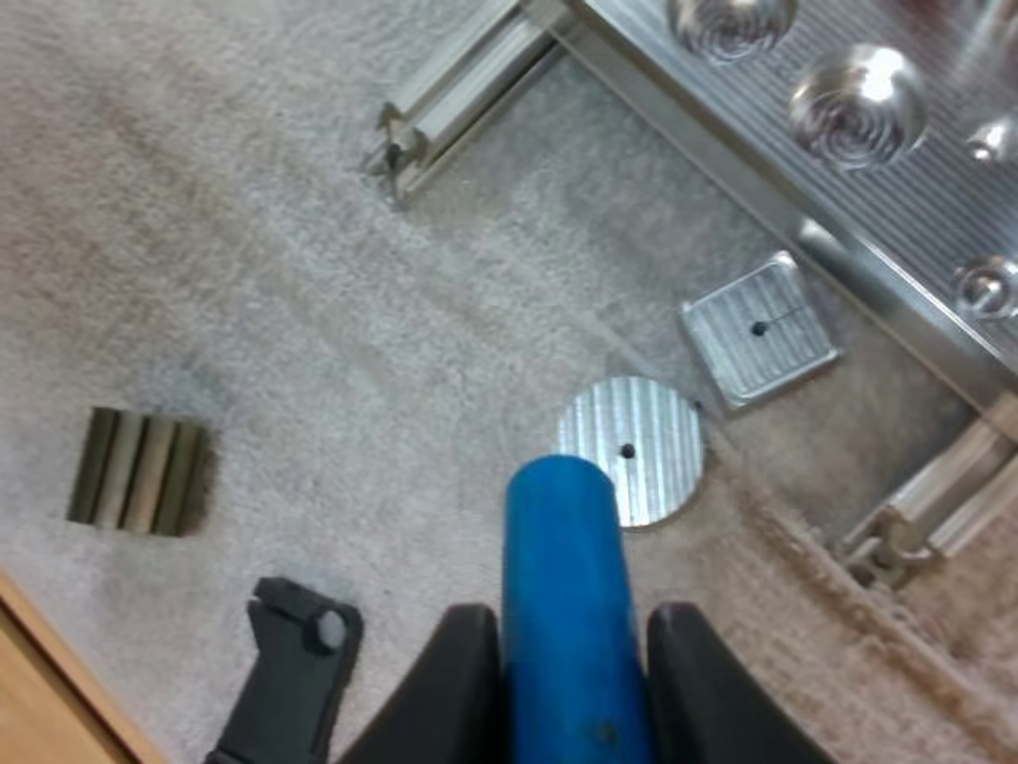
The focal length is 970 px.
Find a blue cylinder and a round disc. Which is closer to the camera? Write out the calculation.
Blue cylinder: pixel (570, 648), depth ~ 10.3 cm
Round disc: pixel (630, 425), depth ~ 31.5 cm
Comparison: 10.3 < 31.5
Closer to the camera: blue cylinder
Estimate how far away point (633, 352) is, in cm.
34.7
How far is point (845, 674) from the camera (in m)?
0.32
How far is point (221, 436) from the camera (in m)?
0.37
